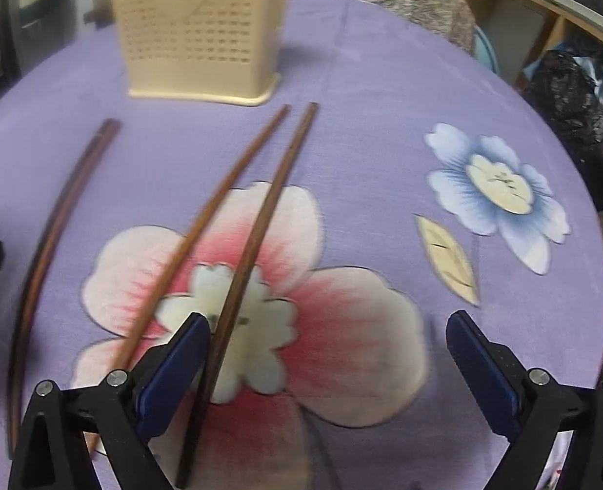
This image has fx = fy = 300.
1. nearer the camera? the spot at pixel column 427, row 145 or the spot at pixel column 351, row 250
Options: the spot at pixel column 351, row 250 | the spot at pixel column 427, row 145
the spot at pixel column 351, row 250
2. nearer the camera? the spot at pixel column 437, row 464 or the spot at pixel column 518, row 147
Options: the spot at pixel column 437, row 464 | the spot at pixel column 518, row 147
the spot at pixel column 437, row 464
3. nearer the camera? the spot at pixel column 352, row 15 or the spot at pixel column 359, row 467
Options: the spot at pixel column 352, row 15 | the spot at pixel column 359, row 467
the spot at pixel column 359, row 467
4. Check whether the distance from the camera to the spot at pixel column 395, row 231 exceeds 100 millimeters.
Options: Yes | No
Yes
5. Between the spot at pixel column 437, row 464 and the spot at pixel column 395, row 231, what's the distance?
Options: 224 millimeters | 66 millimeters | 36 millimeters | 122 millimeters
122 millimeters
